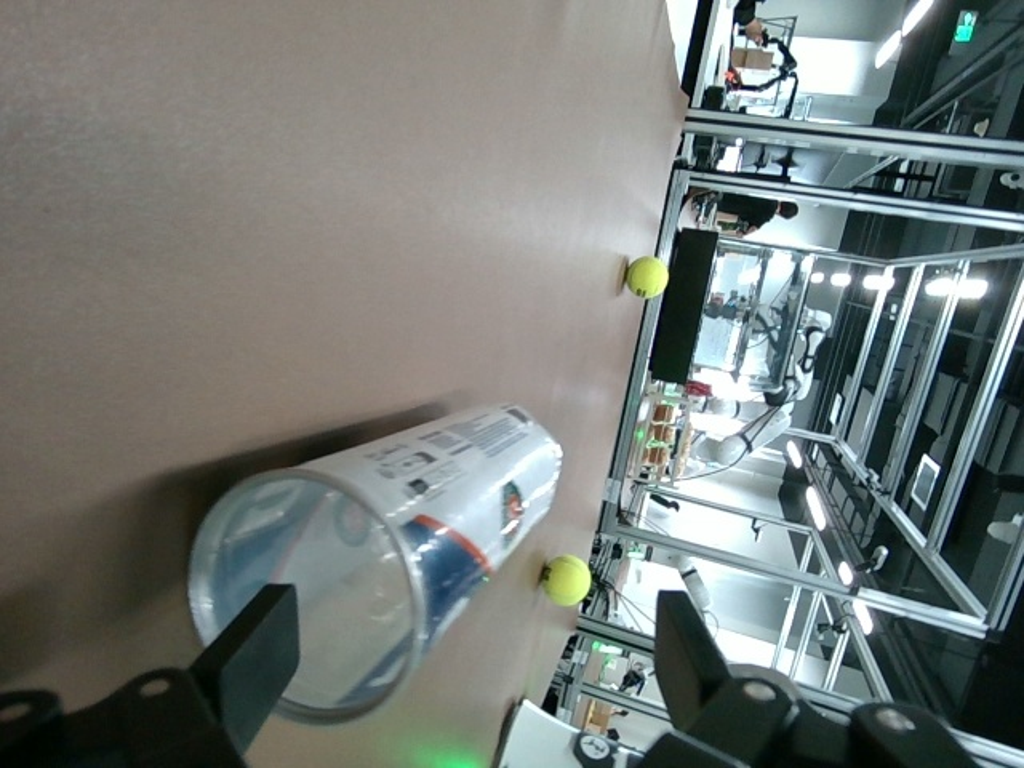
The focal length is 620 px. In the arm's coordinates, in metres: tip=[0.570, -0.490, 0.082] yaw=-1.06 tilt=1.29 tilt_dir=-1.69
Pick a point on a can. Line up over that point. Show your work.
Can: pixel (396, 496)
Going straight down, the gripper lands at: (245, 550)
Offset right in the image ≈ 0.027 m
Offset up in the image ≈ 0.009 m
Image right, in the arm's axes = (cos(yaw), sin(yaw)) = (cos(-1.06), sin(-1.06)) = (0.489, -0.872)
Image up, in the arm's axes = (-sin(yaw), cos(yaw)) = (0.872, 0.489)
Move = offset right * image right + offset up * image up = 0.027 * (0.489, -0.872) + 0.009 * (0.872, 0.489) = (0.021, -0.019) m
Target = tip + move = (0.570, -0.490) + (0.021, -0.019) = (0.591, -0.509) m
Distance to move = sqrt(0.021^2 + (-0.019)^2) = 0.028 m
Lined up before the move (within 0.02 m)? 0.028 >= 0.02, so no
